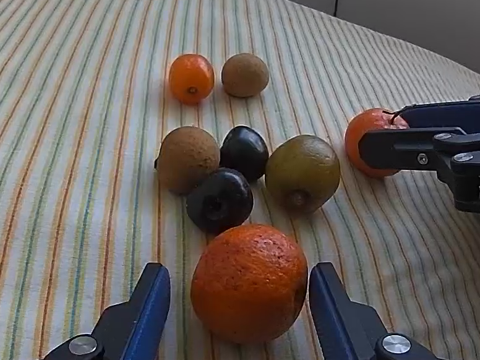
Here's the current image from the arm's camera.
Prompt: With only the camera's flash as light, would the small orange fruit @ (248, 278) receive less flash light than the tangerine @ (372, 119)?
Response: No

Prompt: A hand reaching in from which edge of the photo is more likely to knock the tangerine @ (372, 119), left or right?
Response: Right

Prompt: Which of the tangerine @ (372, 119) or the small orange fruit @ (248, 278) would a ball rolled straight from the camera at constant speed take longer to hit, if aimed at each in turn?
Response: The tangerine

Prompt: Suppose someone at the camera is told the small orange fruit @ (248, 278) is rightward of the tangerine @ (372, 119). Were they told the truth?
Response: No

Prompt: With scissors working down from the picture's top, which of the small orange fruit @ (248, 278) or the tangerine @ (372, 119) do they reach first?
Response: The tangerine

